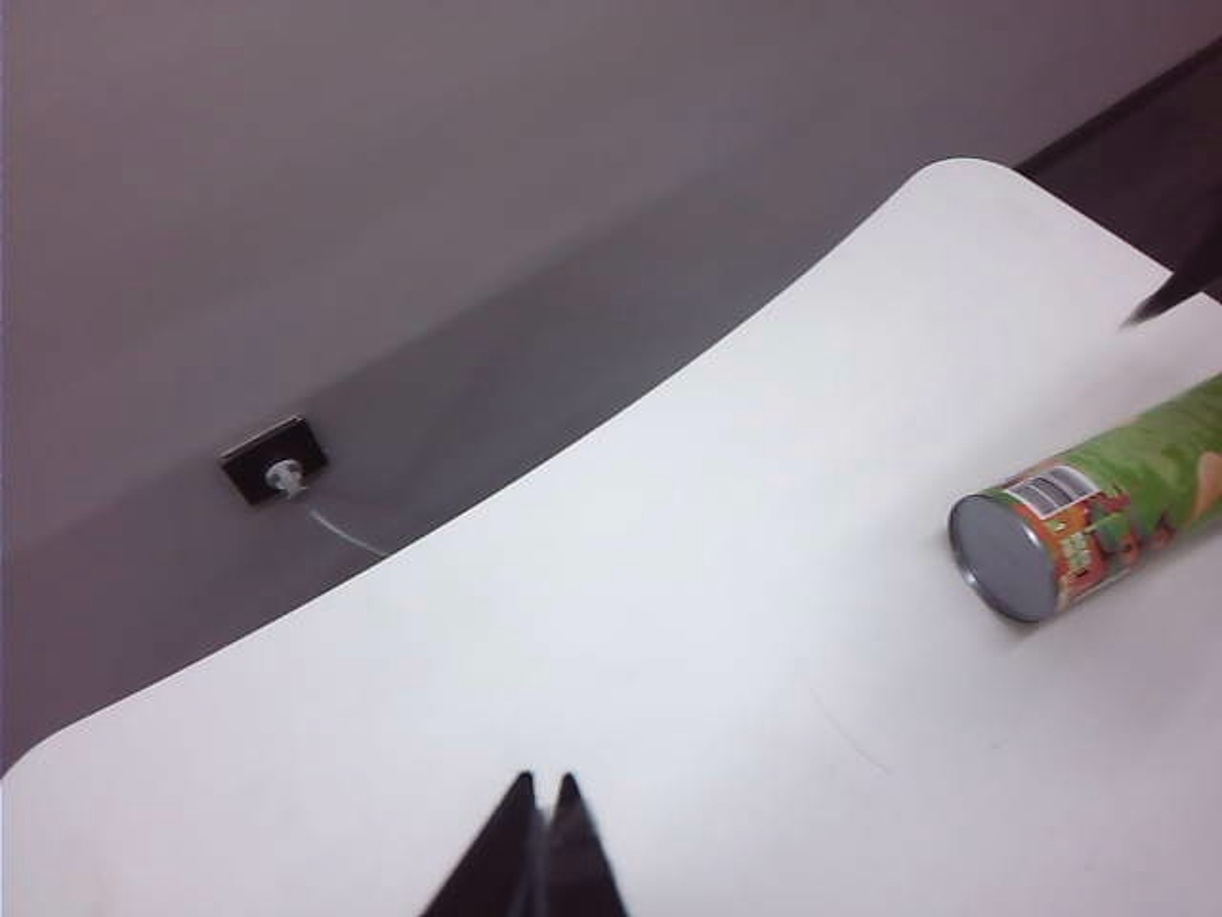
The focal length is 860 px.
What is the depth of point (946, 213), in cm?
59.6
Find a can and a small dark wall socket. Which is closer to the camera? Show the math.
Can: pixel (1041, 539), depth ≈ 38.8 cm
Small dark wall socket: pixel (291, 440), depth ≈ 84.6 cm
Compare the depths: 38.8 < 84.6
Closer to the camera: can
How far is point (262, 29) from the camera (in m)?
0.590
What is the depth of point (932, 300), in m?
0.554
